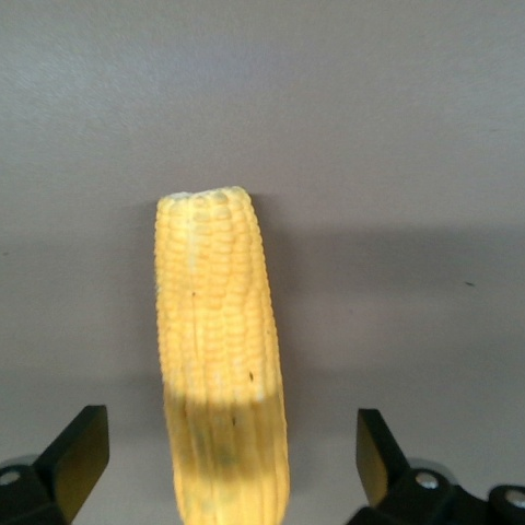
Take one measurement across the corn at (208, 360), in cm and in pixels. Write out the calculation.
Real size ~ 4.5 cm
Edge pixels: (161, 365), (278, 353)
Size in the image = sqrt((278 - 161)**2 + (365 - 353)**2) = 118 px
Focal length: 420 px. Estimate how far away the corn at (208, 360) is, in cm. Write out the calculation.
Distance = focal length * real size / size in the image = 420 * 4.5 / 118 = 16.0 cm
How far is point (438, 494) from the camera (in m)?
0.10
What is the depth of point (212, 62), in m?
0.17
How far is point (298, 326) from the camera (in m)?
0.20
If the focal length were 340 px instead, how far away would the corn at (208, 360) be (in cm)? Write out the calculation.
Distance = focal length * real size / size in the image = 340 * 4.5 / 118 = 13.0 cm
